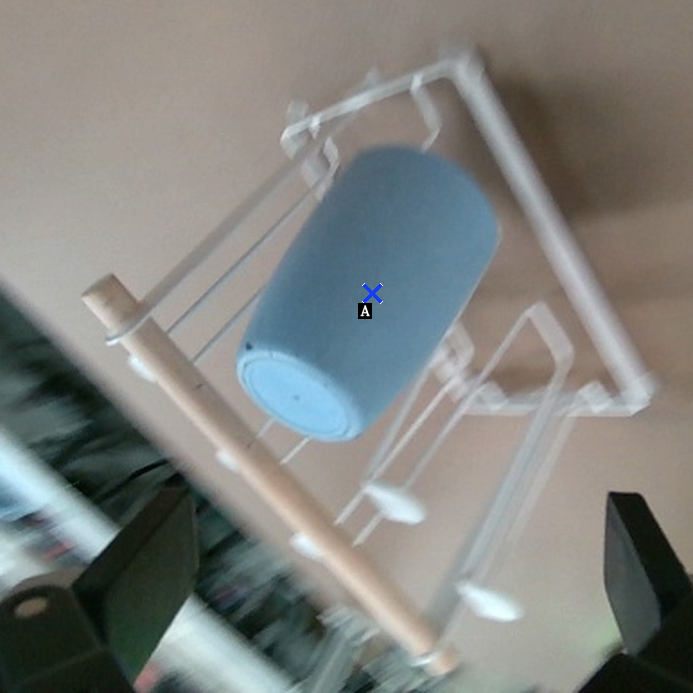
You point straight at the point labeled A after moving 0.014 m left and 0.048 m up.
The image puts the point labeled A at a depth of 0.237 m.
